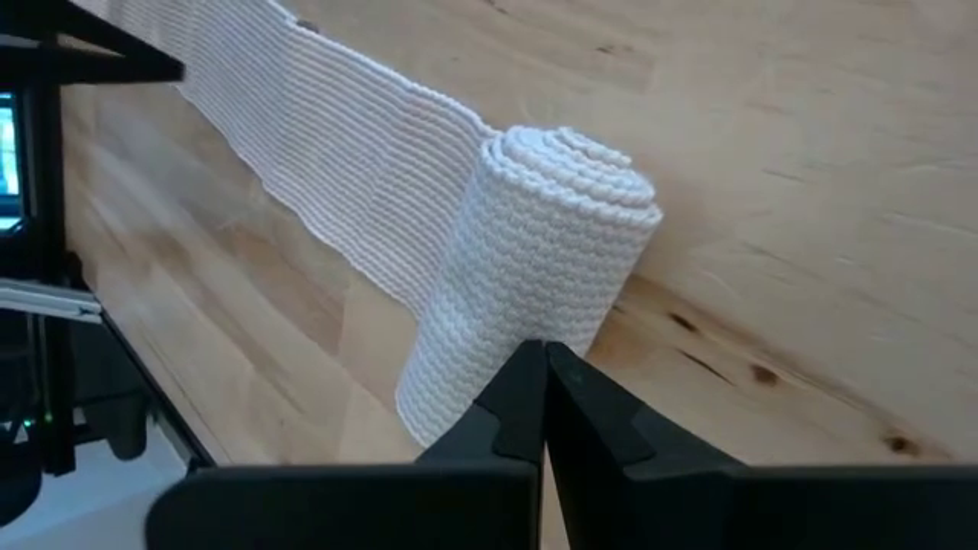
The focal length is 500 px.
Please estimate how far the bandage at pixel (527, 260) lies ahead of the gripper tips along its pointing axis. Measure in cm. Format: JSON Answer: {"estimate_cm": 0.8}
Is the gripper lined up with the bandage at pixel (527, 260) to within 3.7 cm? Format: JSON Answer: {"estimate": true}
